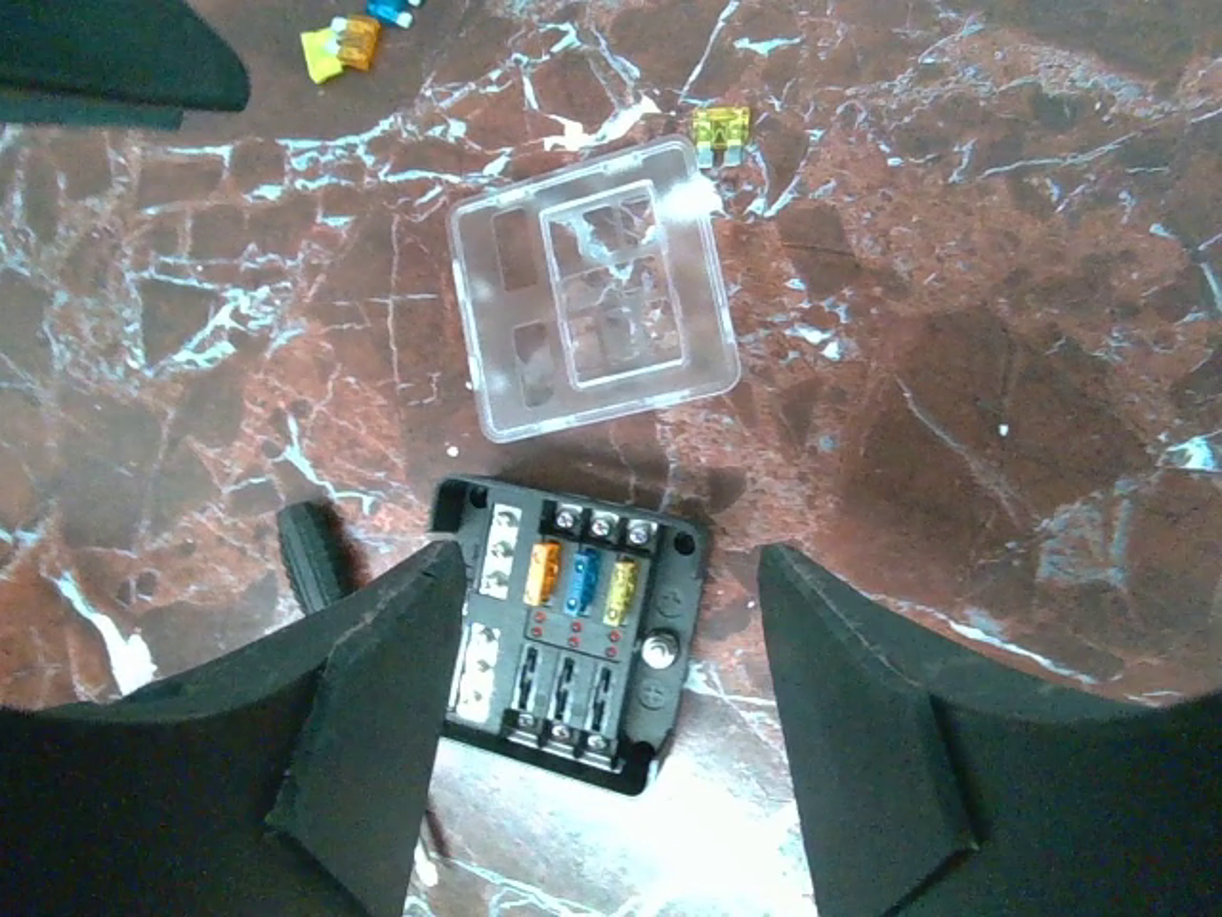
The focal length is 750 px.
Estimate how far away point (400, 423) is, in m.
0.28
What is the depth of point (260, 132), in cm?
30.1
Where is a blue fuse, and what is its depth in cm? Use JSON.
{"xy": [583, 581], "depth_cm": 22.7}
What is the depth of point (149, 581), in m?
0.31
